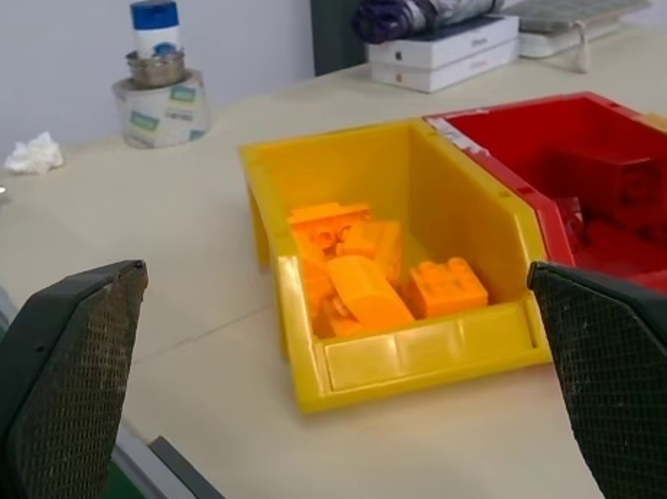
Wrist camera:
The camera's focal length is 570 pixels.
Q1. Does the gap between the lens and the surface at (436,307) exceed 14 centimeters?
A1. Yes.

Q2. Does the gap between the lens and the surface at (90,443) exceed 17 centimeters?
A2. No.

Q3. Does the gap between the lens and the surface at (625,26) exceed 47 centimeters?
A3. Yes.

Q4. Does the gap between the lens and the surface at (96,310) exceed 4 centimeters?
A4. Yes.

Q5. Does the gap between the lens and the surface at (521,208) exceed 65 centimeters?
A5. No.

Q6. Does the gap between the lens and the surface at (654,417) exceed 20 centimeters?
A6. No.

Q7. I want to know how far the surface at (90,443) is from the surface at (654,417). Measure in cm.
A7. 7.1

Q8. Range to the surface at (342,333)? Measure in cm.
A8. 25.4

